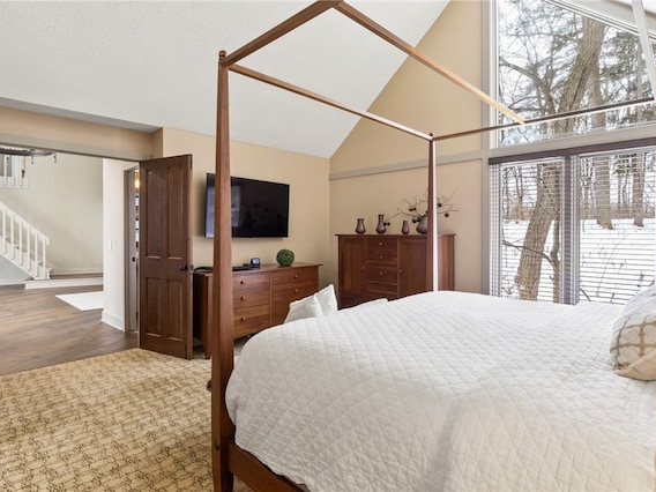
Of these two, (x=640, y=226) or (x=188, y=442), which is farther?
(x=640, y=226)

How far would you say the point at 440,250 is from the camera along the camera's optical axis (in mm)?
4174

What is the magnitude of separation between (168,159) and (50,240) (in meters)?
6.85

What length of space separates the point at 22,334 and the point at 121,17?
12.7 feet

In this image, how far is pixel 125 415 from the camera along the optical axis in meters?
2.57

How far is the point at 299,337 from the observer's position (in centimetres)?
163

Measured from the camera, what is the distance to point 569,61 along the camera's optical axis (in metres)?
3.87

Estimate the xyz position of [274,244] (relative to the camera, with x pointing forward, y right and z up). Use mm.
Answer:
(5132, -738, 24)

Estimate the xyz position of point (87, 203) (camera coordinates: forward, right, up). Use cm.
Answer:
(920, -601, 105)

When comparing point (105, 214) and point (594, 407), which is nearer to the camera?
point (594, 407)

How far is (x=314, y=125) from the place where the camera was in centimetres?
504

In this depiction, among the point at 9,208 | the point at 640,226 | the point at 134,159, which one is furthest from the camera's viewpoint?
the point at 9,208

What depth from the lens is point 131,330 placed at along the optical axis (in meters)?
4.67

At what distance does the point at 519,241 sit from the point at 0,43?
4.88 metres

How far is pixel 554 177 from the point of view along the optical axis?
12.7ft

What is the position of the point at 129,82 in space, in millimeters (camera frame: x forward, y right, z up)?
(3425, -1832, 1509)

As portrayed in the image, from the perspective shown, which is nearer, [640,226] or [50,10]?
[50,10]

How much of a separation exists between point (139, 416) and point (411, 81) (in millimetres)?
4588

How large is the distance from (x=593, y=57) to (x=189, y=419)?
473 cm

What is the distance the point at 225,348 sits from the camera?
1731 mm

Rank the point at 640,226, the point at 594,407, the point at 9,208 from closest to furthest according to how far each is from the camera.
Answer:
1. the point at 594,407
2. the point at 640,226
3. the point at 9,208

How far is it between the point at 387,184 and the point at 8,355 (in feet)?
15.3

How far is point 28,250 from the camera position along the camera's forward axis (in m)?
7.89
